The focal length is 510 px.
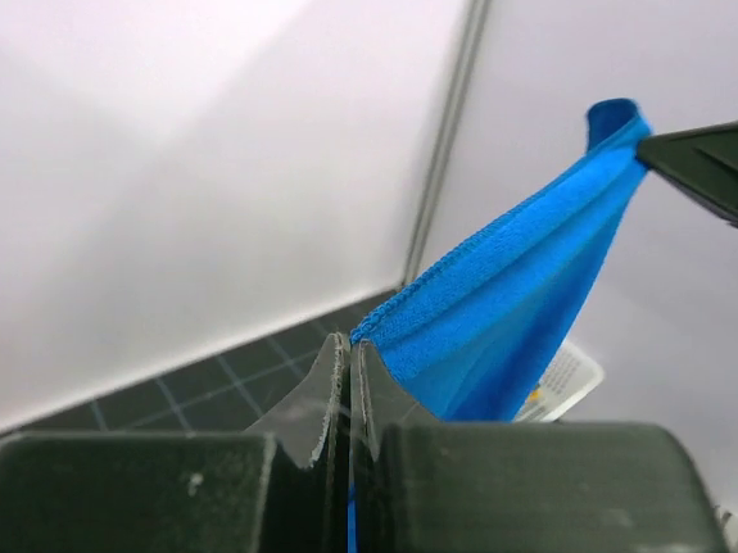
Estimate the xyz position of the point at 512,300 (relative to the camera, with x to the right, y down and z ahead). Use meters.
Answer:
(0.060, 0.010, 0.211)

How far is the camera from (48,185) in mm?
610

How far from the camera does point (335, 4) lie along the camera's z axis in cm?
74.1

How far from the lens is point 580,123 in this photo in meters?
0.837

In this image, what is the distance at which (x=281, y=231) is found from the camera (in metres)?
0.897

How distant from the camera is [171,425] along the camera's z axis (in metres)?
0.774

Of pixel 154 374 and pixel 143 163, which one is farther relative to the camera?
pixel 154 374

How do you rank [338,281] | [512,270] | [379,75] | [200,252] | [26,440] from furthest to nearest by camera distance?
[338,281]
[379,75]
[200,252]
[512,270]
[26,440]

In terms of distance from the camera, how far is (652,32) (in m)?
0.730

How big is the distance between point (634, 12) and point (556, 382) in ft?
2.061

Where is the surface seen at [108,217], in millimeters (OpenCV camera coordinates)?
(-355, -80, 679)

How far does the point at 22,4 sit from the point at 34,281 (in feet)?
1.091

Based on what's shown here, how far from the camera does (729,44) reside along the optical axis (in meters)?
0.669

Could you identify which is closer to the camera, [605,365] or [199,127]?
[199,127]

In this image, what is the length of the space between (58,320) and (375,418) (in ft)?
2.502

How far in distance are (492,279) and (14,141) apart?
601 millimetres

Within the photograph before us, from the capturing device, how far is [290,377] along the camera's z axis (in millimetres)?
900

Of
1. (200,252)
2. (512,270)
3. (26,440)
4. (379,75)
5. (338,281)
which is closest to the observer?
(26,440)

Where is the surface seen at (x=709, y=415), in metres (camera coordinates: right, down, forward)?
(0.541, 0.221, 0.796)

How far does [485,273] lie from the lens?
0.642 ft

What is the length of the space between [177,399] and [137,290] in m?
0.192

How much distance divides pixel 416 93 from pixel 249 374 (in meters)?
0.597

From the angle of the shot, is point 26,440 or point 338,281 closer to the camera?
point 26,440
